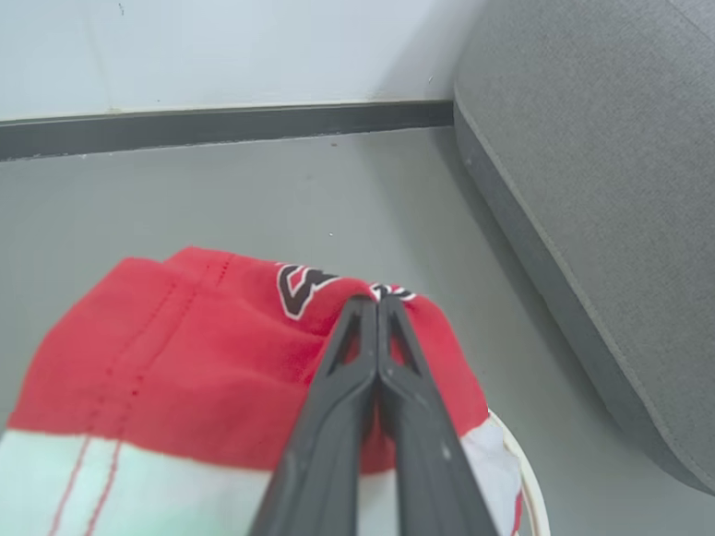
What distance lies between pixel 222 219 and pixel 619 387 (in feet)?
1.481

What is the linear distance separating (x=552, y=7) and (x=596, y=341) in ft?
1.057

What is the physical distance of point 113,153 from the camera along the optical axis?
1.718 feet

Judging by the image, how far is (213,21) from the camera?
1.471 ft

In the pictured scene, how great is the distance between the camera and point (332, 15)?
48.7 cm

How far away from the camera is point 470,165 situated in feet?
1.868

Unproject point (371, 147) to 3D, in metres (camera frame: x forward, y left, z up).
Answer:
(0.641, -0.021, 0.169)

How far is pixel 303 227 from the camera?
541 millimetres

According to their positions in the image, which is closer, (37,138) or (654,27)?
(654,27)

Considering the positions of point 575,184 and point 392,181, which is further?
point 392,181

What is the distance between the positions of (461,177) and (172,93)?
1.273 ft

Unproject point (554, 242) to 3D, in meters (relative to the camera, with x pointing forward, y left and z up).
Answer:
(0.456, -0.203, 0.026)

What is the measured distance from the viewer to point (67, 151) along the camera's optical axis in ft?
1.644

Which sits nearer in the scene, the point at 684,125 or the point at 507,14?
the point at 684,125

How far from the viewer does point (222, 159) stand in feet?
1.842

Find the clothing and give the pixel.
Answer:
(195,355)

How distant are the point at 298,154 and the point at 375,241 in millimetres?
157

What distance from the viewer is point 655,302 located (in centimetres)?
36.8
